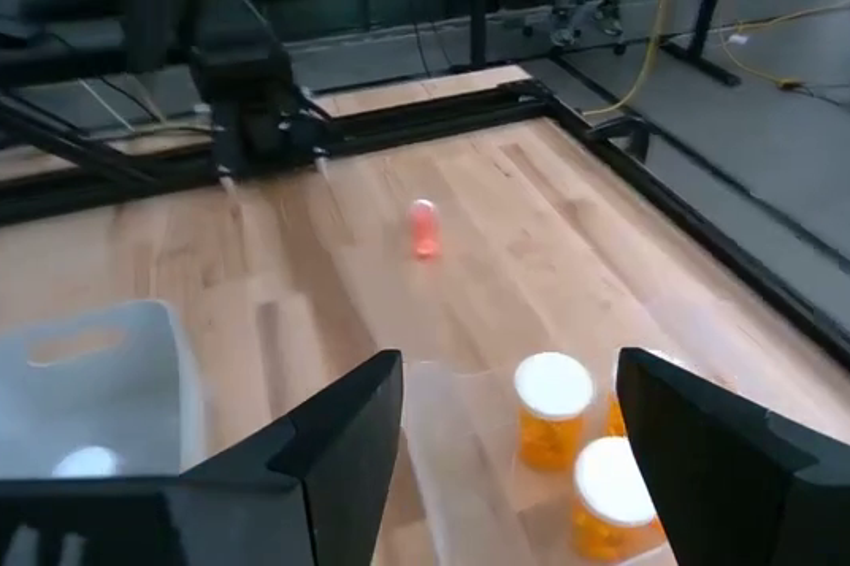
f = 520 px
Question: Left of the end effector or right of it, where's the white cap seen at column 551, row 374?
Answer: right

Question: What is the depth gap between the gripper fingertips and the white cap seen at column 551, row 374, along the approach direction only? No need to be exact.
Answer: approx. 169 millimetres

